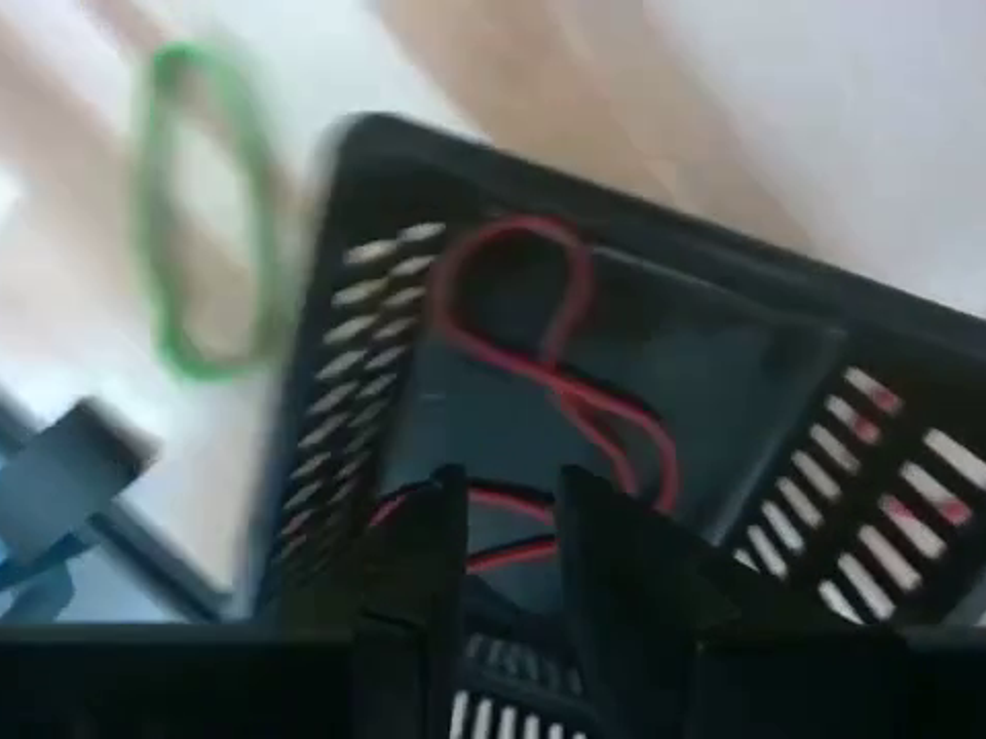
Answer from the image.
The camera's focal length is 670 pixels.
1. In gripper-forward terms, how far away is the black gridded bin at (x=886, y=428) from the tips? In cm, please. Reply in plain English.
The axial distance from the jaws to the black gridded bin at (x=886, y=428) is 1.7 centimetres.
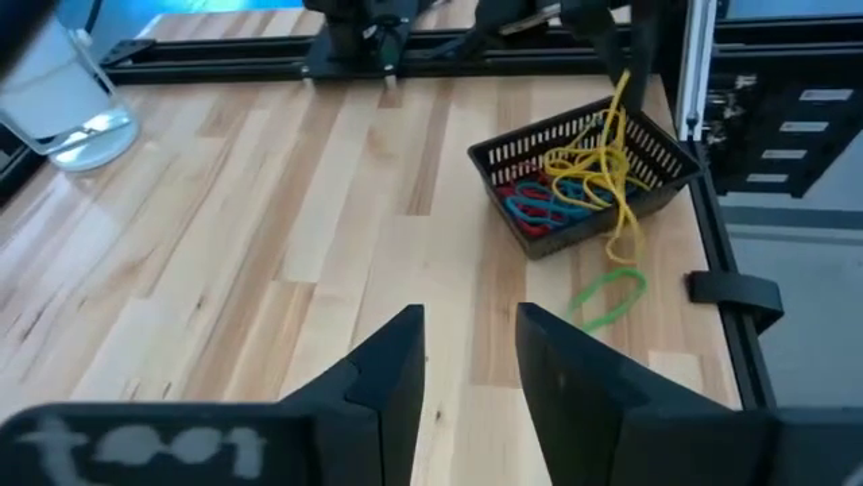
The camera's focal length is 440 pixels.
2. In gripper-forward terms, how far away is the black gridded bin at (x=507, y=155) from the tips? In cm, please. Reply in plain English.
The axial distance from the jaws to the black gridded bin at (x=507, y=155) is 30.0 centimetres.
